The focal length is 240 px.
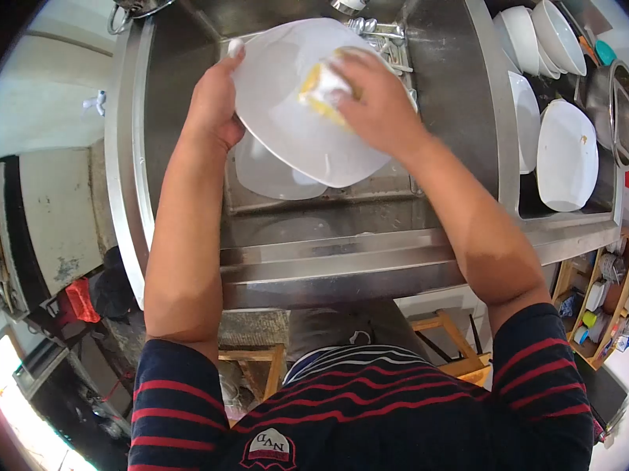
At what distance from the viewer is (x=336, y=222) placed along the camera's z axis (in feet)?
1.836

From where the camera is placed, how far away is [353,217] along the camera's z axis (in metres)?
0.561

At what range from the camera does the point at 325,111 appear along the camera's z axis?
265 mm

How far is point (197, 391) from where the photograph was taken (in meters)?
0.183

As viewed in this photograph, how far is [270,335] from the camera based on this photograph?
4.801ft

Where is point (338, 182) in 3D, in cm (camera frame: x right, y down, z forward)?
(2.5, -5.6, 25.0)

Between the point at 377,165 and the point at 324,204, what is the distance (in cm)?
28.6

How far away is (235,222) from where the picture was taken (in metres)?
0.564

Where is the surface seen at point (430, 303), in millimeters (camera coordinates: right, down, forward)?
(672, 399, 1262)

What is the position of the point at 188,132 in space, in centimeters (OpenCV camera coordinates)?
(-11.6, -9.3, 18.5)

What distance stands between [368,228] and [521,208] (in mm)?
351

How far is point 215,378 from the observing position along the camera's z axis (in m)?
0.237

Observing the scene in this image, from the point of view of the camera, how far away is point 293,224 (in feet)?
1.829

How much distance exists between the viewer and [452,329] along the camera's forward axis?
1.155 m

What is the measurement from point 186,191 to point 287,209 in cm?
35.6
